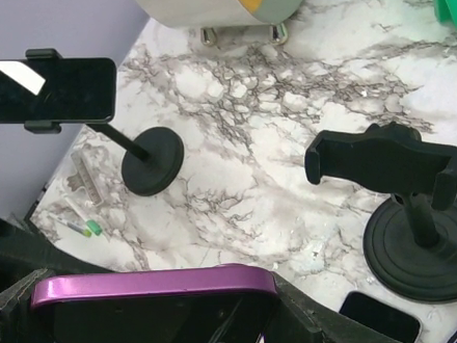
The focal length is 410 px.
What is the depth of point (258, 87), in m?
0.56
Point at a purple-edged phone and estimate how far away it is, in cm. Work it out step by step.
Position in the image: (168, 333)
Endpoints: (56, 341), (265, 327)
Size in pixels = √((265 - 56)² + (341 - 327)²) = 209 px
Actual size ≈ 6.7 cm
Distance = focal length × actual size / size in pixels = 410 × 6.7 / 209 = 13.1 cm
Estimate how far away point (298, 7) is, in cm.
55.8
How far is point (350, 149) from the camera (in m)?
0.22
